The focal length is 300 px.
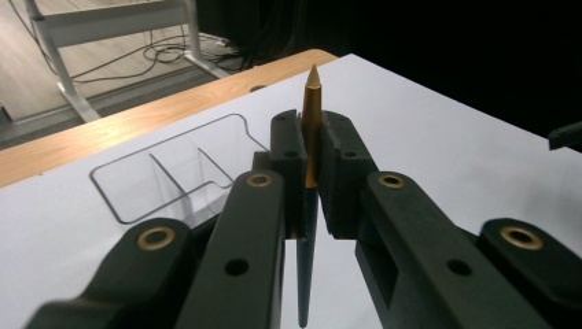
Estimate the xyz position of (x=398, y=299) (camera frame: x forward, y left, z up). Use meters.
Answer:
(0.064, -0.023, -0.029)

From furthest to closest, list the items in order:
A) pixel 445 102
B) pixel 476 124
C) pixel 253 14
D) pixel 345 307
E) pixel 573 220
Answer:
1. pixel 253 14
2. pixel 445 102
3. pixel 476 124
4. pixel 573 220
5. pixel 345 307

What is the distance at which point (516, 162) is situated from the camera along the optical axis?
43.5cm

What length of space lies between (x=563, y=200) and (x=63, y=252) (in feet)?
1.87

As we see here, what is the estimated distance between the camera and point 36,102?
153.3cm

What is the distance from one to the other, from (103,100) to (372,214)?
1.89 m

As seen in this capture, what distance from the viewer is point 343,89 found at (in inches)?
21.43

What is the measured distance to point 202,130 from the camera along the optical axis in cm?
25.9

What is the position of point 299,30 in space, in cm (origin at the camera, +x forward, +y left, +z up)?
(156.4, -4.8, 70.6)

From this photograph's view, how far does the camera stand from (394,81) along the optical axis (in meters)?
0.59

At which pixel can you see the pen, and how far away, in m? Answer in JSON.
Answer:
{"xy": [312, 103], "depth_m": 0.106}

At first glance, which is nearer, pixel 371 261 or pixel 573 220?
pixel 371 261

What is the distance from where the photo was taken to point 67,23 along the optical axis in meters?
1.41

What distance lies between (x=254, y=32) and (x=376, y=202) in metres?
2.02

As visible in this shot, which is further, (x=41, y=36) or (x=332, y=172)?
(x=41, y=36)

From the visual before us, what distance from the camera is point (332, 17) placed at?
1.47 metres

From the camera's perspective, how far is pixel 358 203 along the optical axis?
0.09 metres

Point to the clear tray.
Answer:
[109, 199]

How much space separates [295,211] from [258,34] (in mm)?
1984
